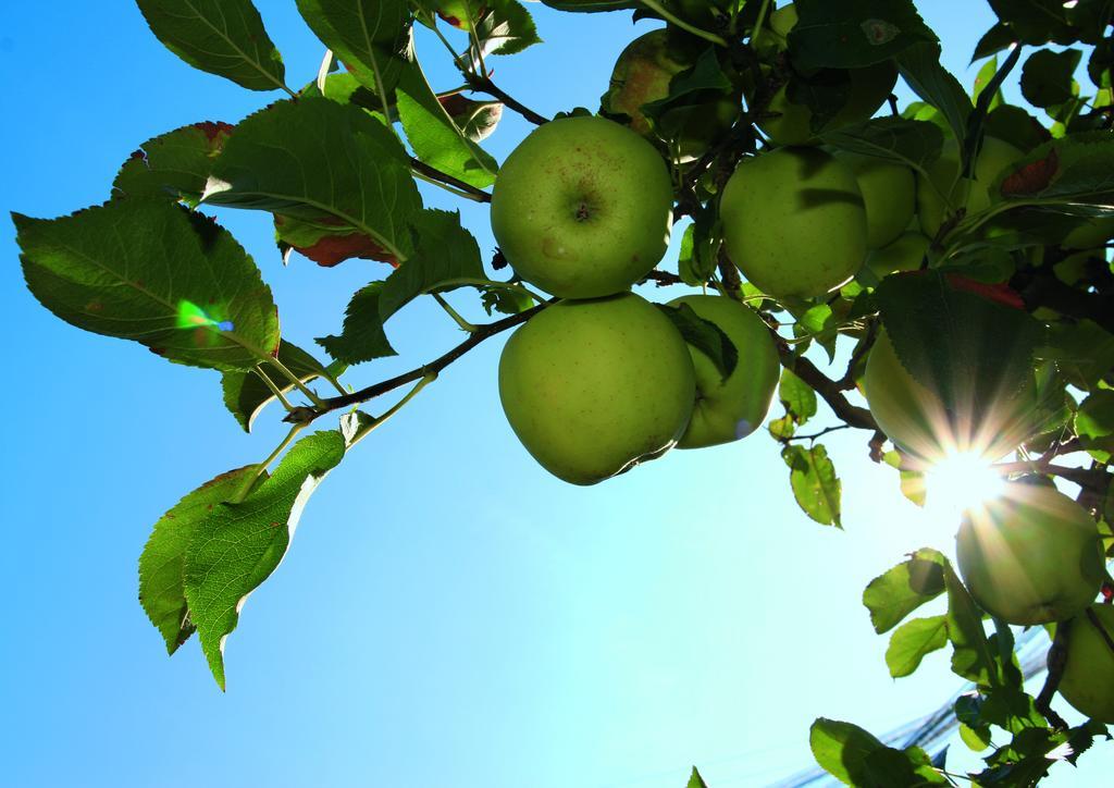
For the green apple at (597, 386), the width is 7.5 cm.
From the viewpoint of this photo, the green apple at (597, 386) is 40.6 cm away.
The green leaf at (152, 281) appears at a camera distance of 37.9 cm.
